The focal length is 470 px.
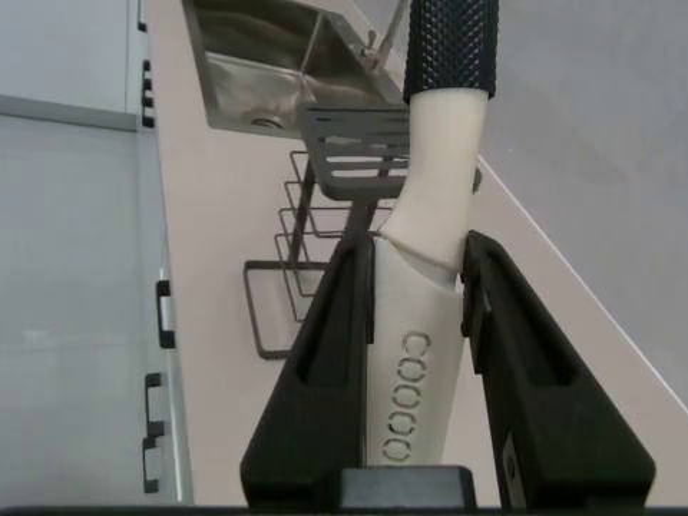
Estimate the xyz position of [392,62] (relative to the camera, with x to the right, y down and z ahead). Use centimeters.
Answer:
(10.3, -41.4, 98.9)

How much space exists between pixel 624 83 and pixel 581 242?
0.776 ft

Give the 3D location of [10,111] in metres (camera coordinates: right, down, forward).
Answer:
(-1.113, -0.495, 1.684)

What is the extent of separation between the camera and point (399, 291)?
0.359ft

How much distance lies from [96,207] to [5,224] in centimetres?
23.1

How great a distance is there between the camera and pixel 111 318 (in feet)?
4.153

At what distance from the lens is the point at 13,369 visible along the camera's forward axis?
1134 mm

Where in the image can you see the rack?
(336, 215)

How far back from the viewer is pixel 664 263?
1.946 ft

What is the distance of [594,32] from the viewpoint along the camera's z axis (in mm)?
665

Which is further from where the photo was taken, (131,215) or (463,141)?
(131,215)

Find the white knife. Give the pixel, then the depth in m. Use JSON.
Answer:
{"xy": [426, 310], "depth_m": 0.110}

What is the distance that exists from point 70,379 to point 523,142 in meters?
1.108

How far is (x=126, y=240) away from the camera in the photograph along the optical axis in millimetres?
1462

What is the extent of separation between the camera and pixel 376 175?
0.341 metres

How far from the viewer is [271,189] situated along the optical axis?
1.995 ft

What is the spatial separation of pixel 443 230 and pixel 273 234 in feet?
1.496

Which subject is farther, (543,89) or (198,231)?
(543,89)

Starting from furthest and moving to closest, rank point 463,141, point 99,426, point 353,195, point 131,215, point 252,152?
point 131,215 > point 99,426 > point 252,152 > point 353,195 > point 463,141
